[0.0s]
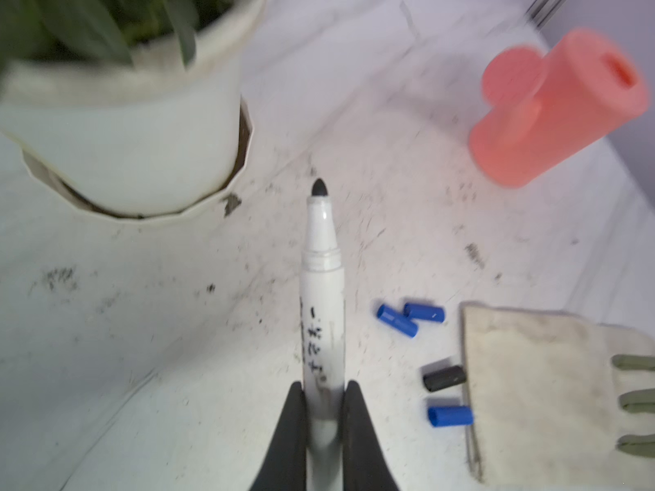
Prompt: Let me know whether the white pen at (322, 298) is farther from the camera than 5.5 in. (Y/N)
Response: N

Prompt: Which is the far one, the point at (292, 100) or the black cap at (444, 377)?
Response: the point at (292, 100)

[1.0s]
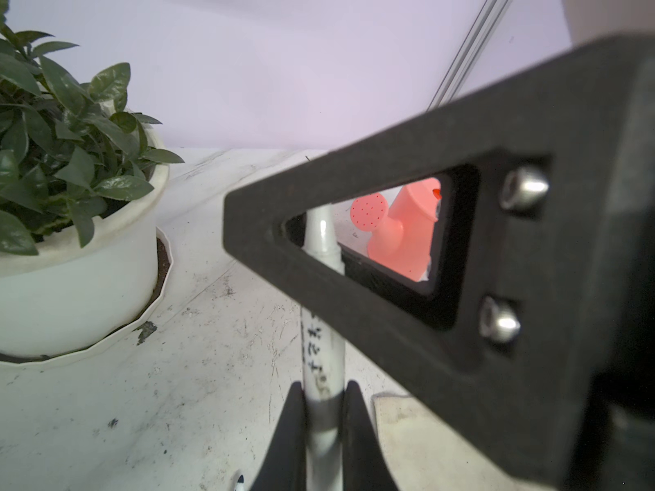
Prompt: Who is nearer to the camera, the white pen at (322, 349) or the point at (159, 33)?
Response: the white pen at (322, 349)

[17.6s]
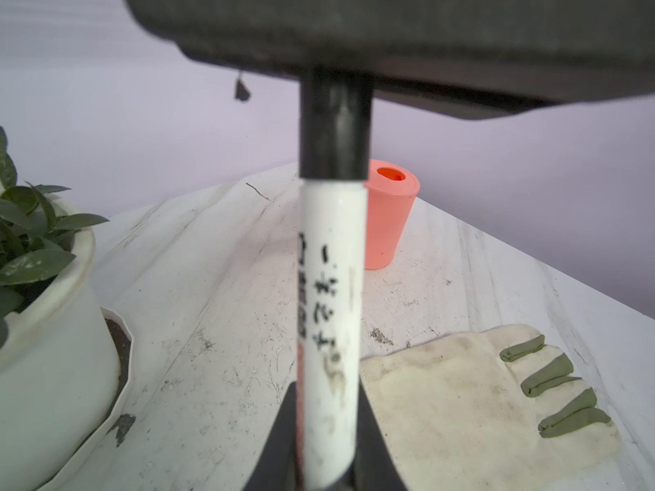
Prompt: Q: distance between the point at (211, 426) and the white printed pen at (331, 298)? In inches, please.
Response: approx. 9.6 in

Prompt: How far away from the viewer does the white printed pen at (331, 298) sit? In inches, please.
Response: approx. 1.9 in

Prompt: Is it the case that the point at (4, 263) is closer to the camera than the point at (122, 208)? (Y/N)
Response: Y

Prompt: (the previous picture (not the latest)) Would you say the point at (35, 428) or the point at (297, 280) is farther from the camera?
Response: the point at (35, 428)

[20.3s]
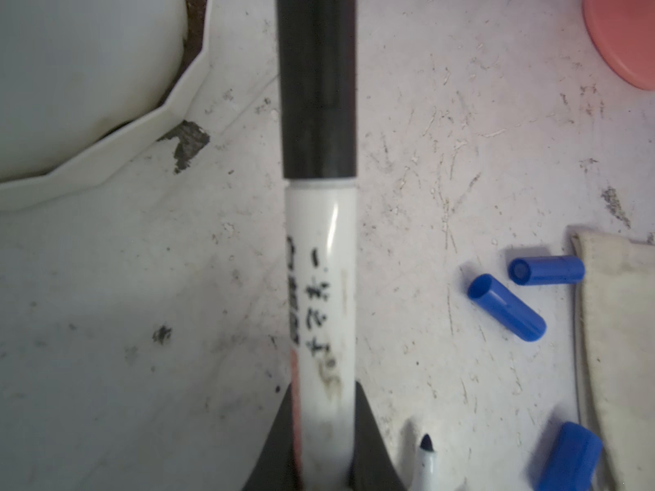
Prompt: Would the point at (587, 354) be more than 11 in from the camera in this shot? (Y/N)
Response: N

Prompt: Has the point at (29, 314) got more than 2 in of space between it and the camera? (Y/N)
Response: Y

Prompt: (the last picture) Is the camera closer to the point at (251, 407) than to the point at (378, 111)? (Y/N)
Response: Y

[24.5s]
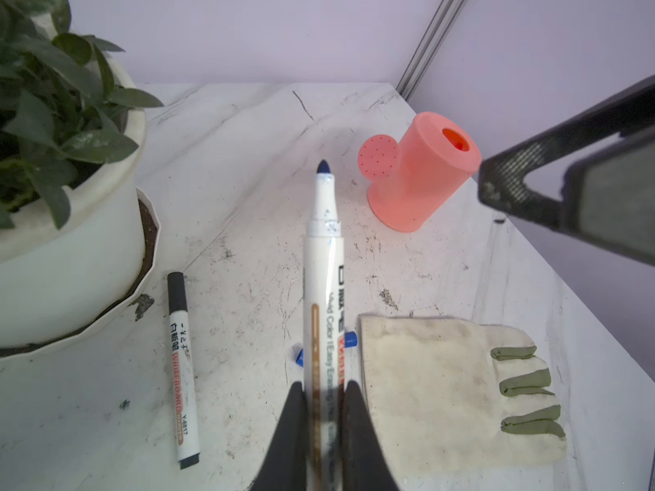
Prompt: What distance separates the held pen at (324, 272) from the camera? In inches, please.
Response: approx. 3.4 in

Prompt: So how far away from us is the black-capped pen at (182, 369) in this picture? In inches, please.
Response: approx. 8.3 in

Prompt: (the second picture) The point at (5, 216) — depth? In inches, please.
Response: approx. 4.3 in

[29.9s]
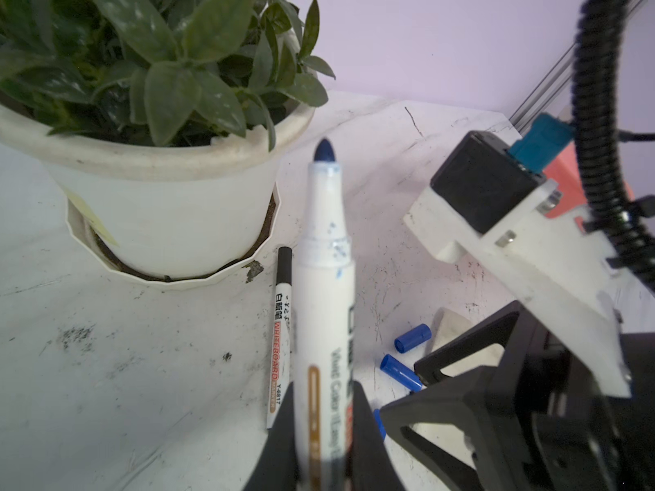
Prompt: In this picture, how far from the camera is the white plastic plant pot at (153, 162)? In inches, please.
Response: approx. 4.0 in

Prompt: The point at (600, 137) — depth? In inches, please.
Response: approx. 3.3 in

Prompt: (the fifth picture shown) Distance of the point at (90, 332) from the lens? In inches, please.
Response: approx. 8.2 in

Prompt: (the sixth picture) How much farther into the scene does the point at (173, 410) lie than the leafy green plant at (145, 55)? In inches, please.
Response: approx. 4.1 in

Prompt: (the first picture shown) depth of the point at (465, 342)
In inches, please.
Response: approx. 9.8 in

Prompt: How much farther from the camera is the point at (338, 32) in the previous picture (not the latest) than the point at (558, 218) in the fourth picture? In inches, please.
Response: 12.0 in

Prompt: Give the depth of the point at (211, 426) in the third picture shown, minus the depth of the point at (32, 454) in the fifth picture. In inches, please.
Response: 2.3 in

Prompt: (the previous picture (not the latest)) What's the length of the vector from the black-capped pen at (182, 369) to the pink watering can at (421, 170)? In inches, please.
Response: approx. 11.6 in

